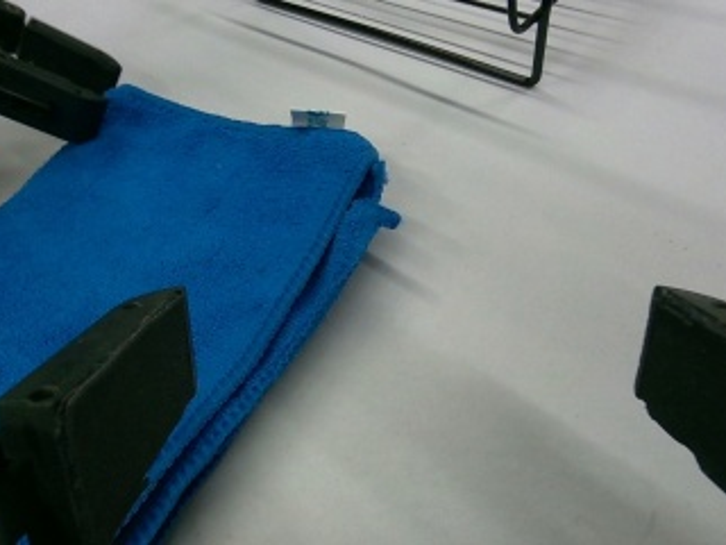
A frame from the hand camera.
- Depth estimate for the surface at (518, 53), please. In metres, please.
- 0.23 m.
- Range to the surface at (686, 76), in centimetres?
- 21 cm.
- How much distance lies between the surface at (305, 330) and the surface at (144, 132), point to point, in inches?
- 5 in.
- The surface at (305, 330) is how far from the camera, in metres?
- 0.15 m.
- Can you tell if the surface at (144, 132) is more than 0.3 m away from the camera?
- Nope.
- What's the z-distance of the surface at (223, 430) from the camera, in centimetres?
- 14 cm.
